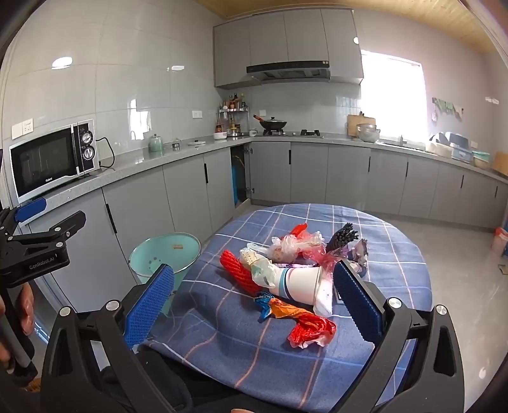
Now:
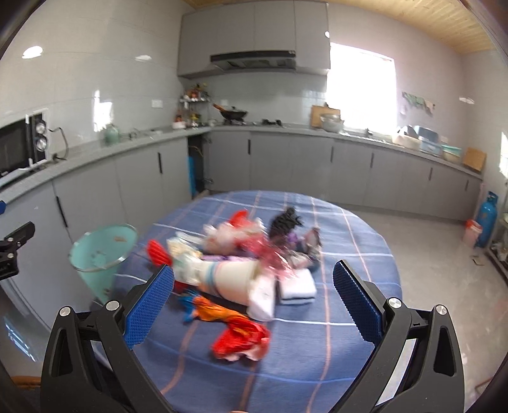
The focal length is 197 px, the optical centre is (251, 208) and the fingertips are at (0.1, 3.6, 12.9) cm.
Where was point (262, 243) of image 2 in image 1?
[322, 253]
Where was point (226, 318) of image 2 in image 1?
[297, 315]
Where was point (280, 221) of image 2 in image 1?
[341, 235]
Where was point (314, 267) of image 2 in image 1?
[362, 272]
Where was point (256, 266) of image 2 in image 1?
[320, 272]
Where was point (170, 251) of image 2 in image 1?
[245, 259]
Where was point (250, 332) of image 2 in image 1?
[319, 324]
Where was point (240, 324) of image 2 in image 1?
[309, 319]
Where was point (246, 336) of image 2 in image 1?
[316, 328]
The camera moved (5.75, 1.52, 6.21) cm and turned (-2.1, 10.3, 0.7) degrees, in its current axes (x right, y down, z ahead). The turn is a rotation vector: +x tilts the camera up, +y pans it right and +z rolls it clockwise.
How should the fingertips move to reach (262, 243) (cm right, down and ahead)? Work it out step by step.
In image 1: (322, 253)
Lens distortion: too large to triangulate
Estimated depth ≈ 34.1 cm
Right of the camera ≈ 2.1 cm
Down from the camera ≈ 6.2 cm
From the fingertips = (right, down, depth) − fingertips = (2.1, 6.2, 34.1) − (0.1, 3.6, 12.9) = (2.0, 2.6, 21.2) cm
Between the fingers? no
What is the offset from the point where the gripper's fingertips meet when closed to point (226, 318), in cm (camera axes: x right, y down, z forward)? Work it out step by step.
In image 1: (297, 315)
Lens distortion: too large to triangulate
Estimated depth ≈ 23.3 cm
Right of the camera ≈ -3.3 cm
Down from the camera ≈ 14.8 cm
From the fingertips = (right, down, depth) − fingertips = (-3.3, 14.8, 23.3) − (0.1, 3.6, 12.9) = (-3.4, 11.2, 10.4) cm
Between the fingers? no
